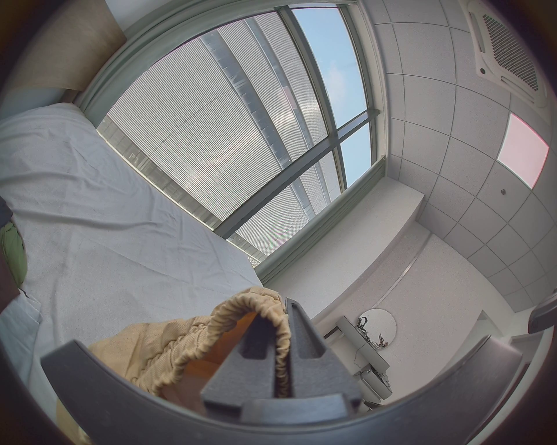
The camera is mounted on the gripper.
Could you estimate how far point x=152, y=176 is from the camera? Roughly is fine.
Approximately 0.9 metres

What depth does the camera see point x=202, y=244 at? Roughly is fine.
Approximately 0.9 metres

Checking: how far is point x=289, y=196 from my camera right now? Roughly is fine.
Approximately 1.6 metres

Report the point-to-point distance between point x=201, y=189 and point x=316, y=224. Roughly is fine.
Approximately 1.4 metres

How far from the camera would you say point x=324, y=219 is? Roughly is fine.
Approximately 1.9 metres

I want the depth gap: how far behind point x=201, y=189 is point x=297, y=139? Roughly is fine.
Approximately 0.2 metres

Can you tell how far point x=316, y=224 is from the camera? Roughly is fine.
Approximately 1.9 metres

